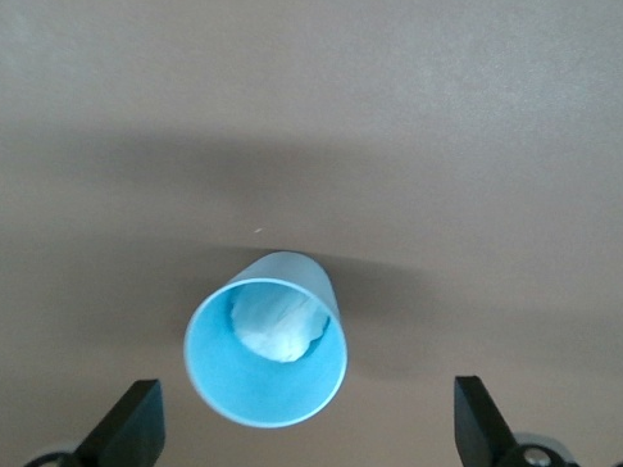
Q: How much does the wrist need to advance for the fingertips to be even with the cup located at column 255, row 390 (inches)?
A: approximately 3.6 in
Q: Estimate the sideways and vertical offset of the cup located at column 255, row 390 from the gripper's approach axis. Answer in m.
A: left by 0.034 m, down by 0.050 m
